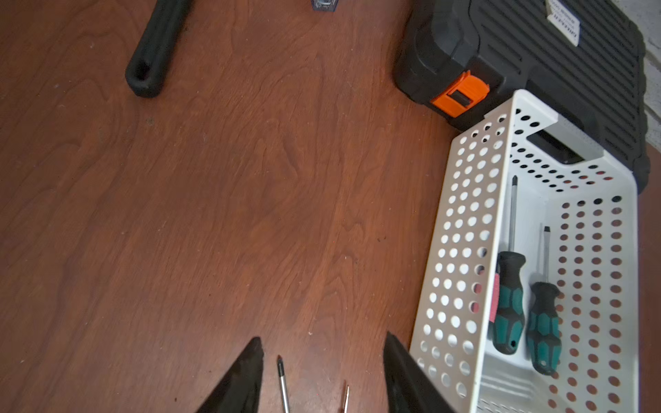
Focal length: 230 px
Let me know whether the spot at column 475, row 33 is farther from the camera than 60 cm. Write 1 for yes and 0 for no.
0
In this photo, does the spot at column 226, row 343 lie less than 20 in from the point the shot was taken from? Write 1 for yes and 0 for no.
1
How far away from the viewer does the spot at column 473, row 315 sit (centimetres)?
18.9 cm
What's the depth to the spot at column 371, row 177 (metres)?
0.264 m
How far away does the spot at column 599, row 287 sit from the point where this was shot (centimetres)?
27.0 cm
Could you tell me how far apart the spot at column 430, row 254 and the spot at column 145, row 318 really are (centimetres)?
27.4 cm
